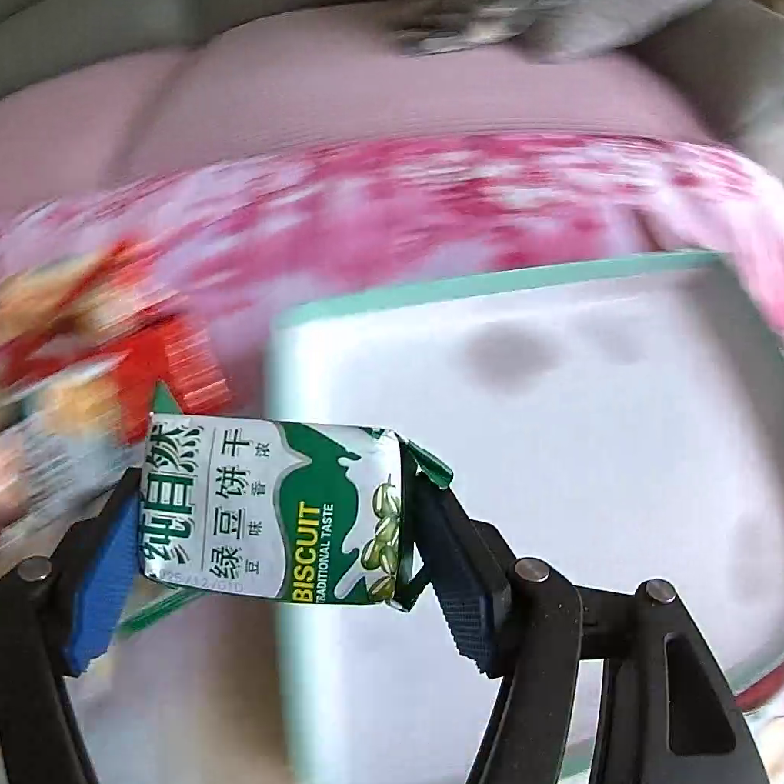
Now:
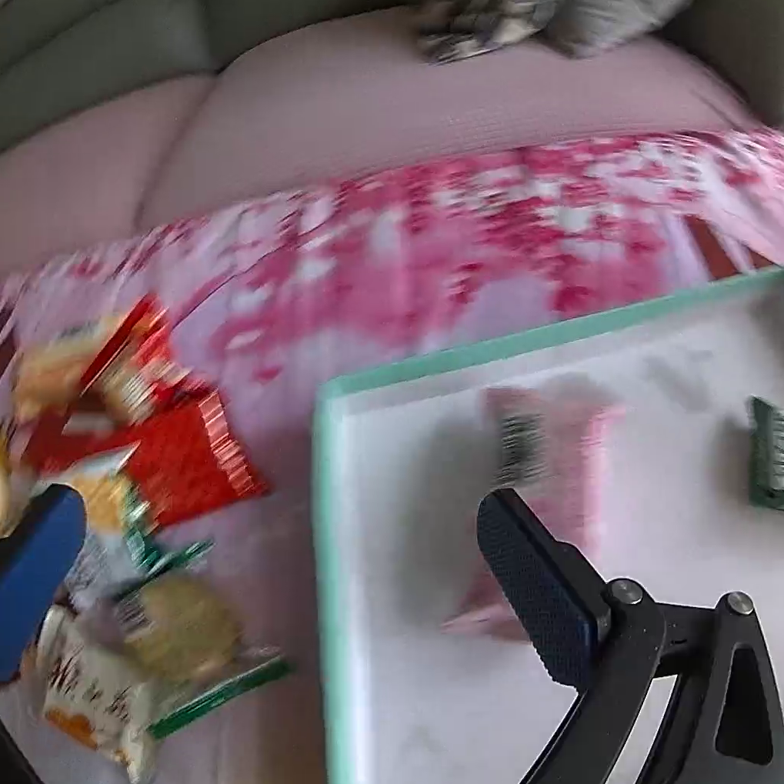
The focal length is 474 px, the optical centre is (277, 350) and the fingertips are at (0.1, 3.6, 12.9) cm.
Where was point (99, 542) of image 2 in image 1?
[66, 453]
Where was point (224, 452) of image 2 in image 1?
[191, 367]
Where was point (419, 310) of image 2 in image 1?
[376, 262]
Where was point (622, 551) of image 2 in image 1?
[552, 471]
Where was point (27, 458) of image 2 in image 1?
out of view
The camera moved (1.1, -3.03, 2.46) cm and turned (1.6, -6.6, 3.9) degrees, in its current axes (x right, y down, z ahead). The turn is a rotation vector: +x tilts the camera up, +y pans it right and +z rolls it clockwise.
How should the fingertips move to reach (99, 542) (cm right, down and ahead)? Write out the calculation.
Same point in image 1: (66, 453)
Lens distortion: too large to triangulate
Depth ~ 19.6 cm
Right of the camera ~ -8.3 cm
Down from the camera ~ 8.9 cm
Offset = (right, down, depth) - fingertips = (-8.3, 8.9, 19.6) - (0.1, 3.6, 12.9) = (-8.4, 5.3, 6.7) cm
Between the fingers? no
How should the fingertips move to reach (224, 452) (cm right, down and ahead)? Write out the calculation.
Same point in image 1: (191, 367)
Lens distortion: small
Corrected for the turn = (191, 367) rotated by (-1.6, 6.6, -3.9) degrees = (248, 384)
Shift in y = 384 - 452 = -68 px
Pixels from centre = 384 - 350 = 34 px
Depth = (focal length * move down - pixels from centre * move ahead) / shift = (474 * (-3.03) - 34 * 2.46) / (-68) = (-1436.22 - 83.64) / (-68) = -1519.86 / (-68) = 22.4 cm
Right of the camera = (x - centre x) * depth / focal length = (224 - 277) * 22.4 / 474 = -2.5 cm
Down from the camera = (y - centre y) * depth / focal length = (452 - 350) * 22.4 / 474 = 4.8 cm
Offset = (right, down, depth) - fingertips = (-2.5, 4.8, 22.4) - (0.1, 3.6, 12.9) = (-2.6, 1.2, 9.5) cm
Between the fingers? no
